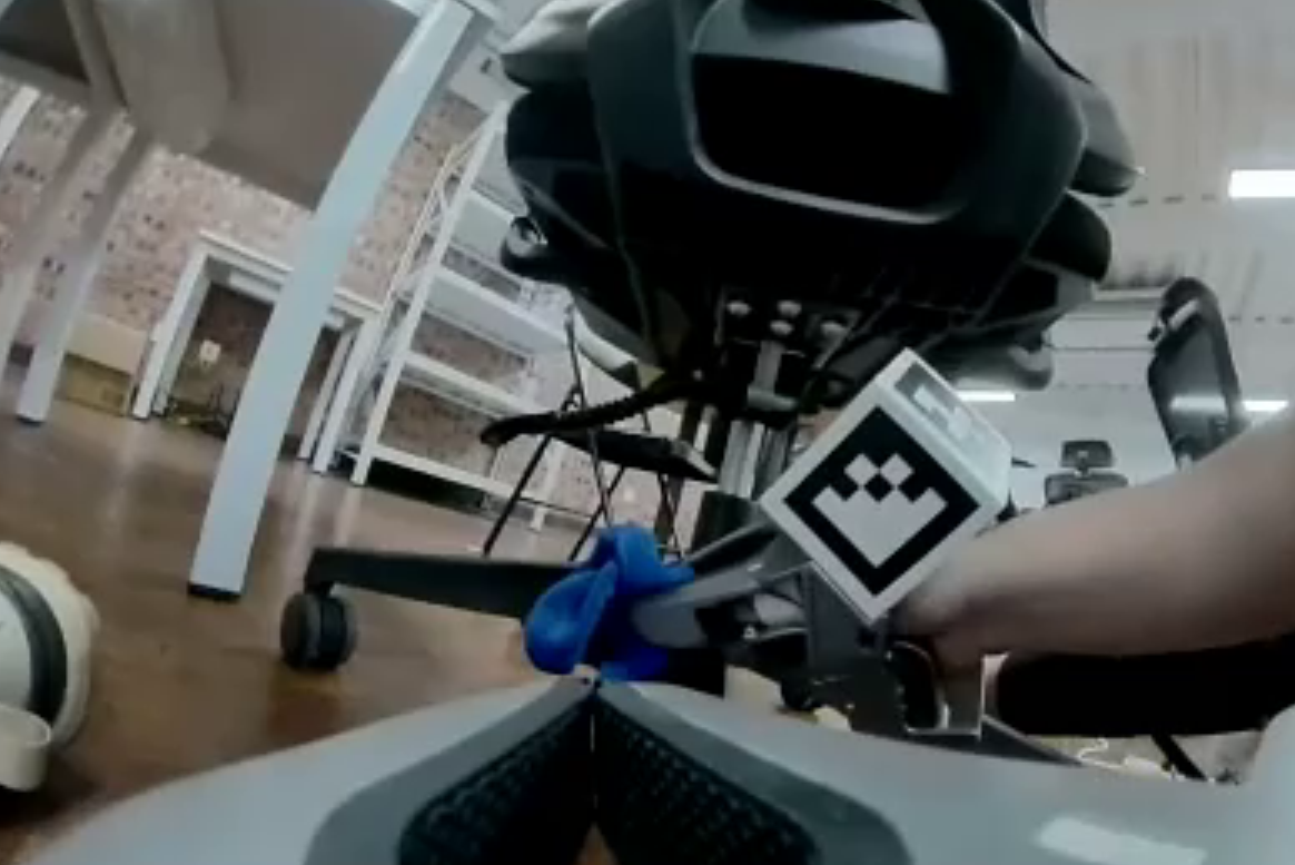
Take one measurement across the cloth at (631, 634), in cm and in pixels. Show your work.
Actual size ≈ 7.5 cm
Endpoints: (568, 577), (667, 667)
Size in the image = √((667 − 568)² + (667 − 577)²) = 134 px
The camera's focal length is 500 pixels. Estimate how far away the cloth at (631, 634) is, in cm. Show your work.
Depth = focal length × actual size ÷ size in the image = 500 × 7.5 ÷ 134 = 28.0 cm
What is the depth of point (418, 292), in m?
2.138
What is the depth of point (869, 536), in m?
0.165
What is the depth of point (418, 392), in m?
2.776
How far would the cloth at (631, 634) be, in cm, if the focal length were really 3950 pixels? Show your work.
Depth = focal length × actual size ÷ size in the image = 3950 × 7.5 ÷ 134 = 221.1 cm
